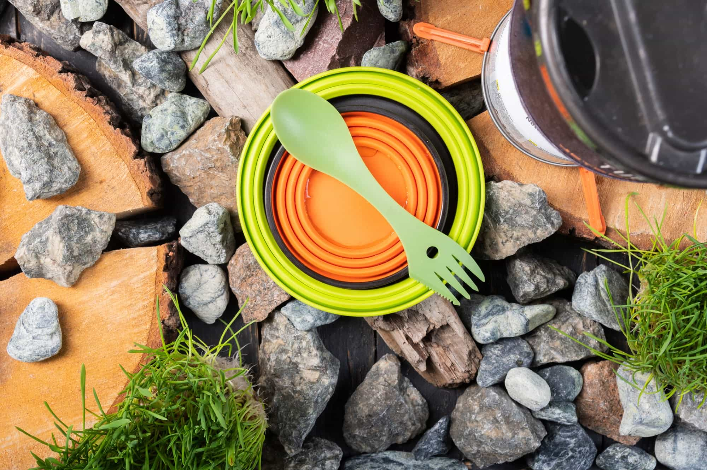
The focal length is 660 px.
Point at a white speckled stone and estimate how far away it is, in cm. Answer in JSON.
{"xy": [204, 291], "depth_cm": 41.8}
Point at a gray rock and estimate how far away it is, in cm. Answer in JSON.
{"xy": [293, 379], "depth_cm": 41.3}
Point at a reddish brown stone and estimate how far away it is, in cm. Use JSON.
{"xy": [208, 164], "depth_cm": 41.1}
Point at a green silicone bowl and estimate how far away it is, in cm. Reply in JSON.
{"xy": [258, 175], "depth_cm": 38.8}
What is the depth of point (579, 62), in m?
0.263
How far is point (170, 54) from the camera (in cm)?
41.4
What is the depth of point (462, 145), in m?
0.381
